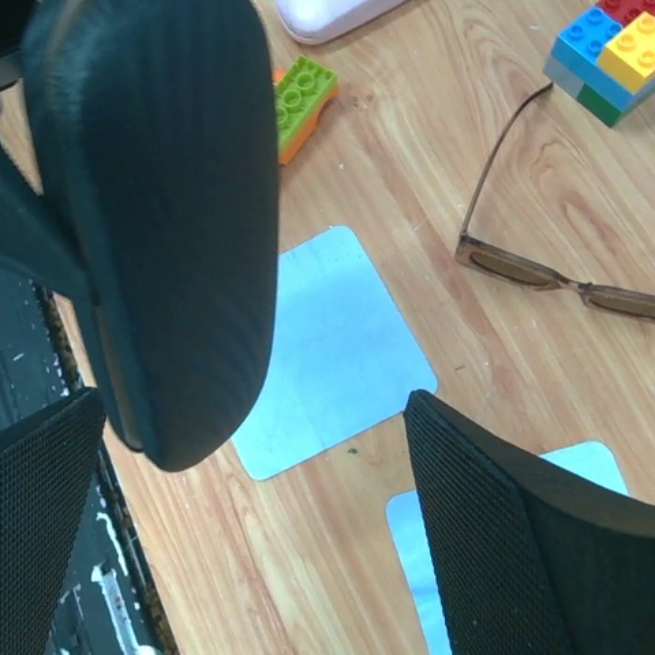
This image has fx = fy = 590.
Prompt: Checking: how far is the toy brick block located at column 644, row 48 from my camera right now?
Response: about 13.7 inches

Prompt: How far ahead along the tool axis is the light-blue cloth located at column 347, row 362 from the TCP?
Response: about 6.1 inches

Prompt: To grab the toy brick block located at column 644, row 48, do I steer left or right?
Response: right

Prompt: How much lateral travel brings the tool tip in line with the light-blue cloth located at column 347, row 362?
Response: 2.1 inches to the right

